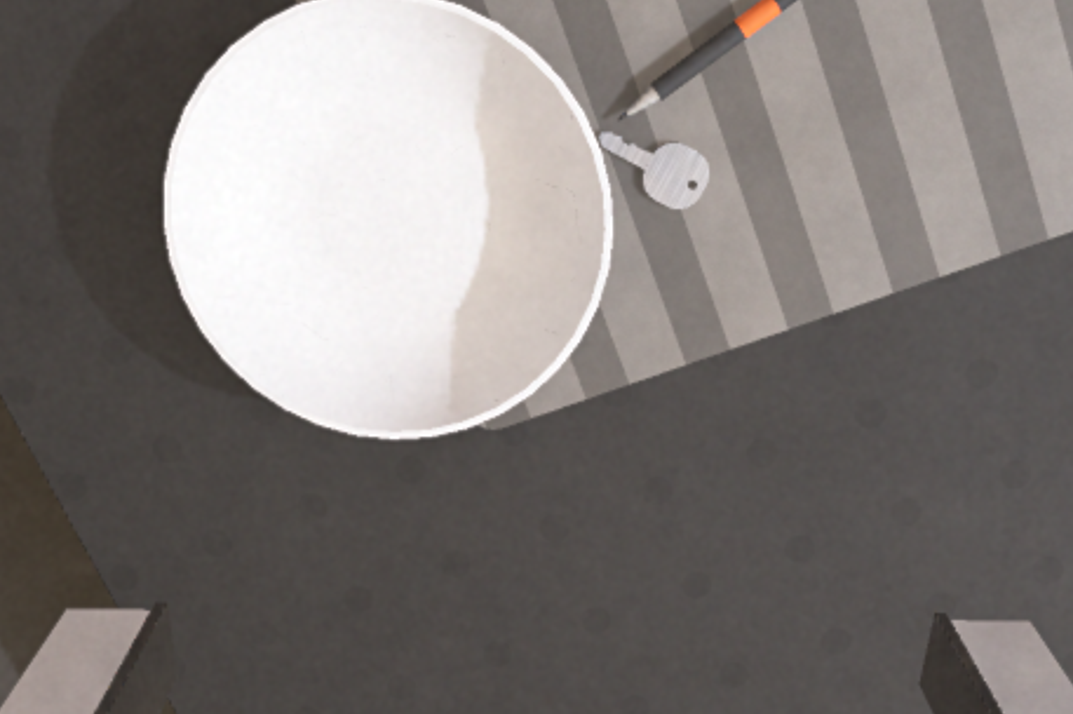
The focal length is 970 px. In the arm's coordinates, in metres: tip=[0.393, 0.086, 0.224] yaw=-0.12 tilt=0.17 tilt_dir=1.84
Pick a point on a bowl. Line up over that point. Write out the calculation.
Bowl: at (388, 214)
Spot straight below the gripper: (585, 272)
Error right in the picture: about -0.085 m
Error up in the picture: about 0.016 m
Picture right, in the arm's axes = (cos(yaw), sin(yaw)) = (cos(-0.12), sin(-0.12)) = (0.993, -0.120)
Picture up, in the arm's axes = (-sin(yaw), cos(yaw)) = (0.120, 0.993)
Move = error right * picture right + error up * picture up = -0.085 * (0.993, -0.120) + 0.016 * (0.120, 0.993) = (-0.082, 0.026) m
New position = tip + move = (0.393, 0.086) + (-0.082, 0.026) = (0.311, 0.112) m
Length of the move = sqrt((-0.082)^2 + 0.026^2) = 0.086 m
Already lined up (within 0.02 m)? 0.086 >= 0.02, so no
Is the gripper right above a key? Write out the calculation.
Key: at (665, 170)
Spot straight below the gripper: (585, 272)
Error right in the picture: about 0.032 m
Error up in the picture: about 0.039 m
Picture right, in the arm's axes = (cos(yaw), sin(yaw)) = (cos(-0.12), sin(-0.12)) = (0.993, -0.120)
Picture up, in the arm's axes = (-sin(yaw), cos(yaw)) = (0.120, 0.993)
Move = error right * picture right + error up * picture up = 0.032 * (0.993, -0.120) + 0.039 * (0.120, 0.993) = (0.036, 0.035) m
New position = tip + move = (0.393, 0.086) + (0.036, 0.035) = (0.429, 0.121) m
Length of the move = sqrt(0.036^2 + 0.035^2) = 0.050 m
Lined up (within 0.02 m)? 0.050 >= 0.02, so no
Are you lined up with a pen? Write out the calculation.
Pen: at (754, 19)
Spot straight below the gripper: (585, 272)
Error right in the picture: about 0.063 m
Error up in the picture: about 0.100 m
Picture right, in the arm's axes = (cos(yaw), sin(yaw)) = (cos(-0.12), sin(-0.12)) = (0.993, -0.120)
Picture up, in the arm's axes = (-sin(yaw), cos(yaw)) = (0.120, 0.993)
Move = error right * picture right + error up * picture up = 0.063 * (0.993, -0.120) + 0.100 * (0.120, 0.993) = (0.075, 0.092) m
New position = tip + move = (0.393, 0.086) + (0.075, 0.092) = (0.468, 0.178) m
Length of the move = sqrt(0.075^2 + 0.092^2) = 0.119 m
Lined up (within 0.02 m)? 0.119 >= 0.02, so no
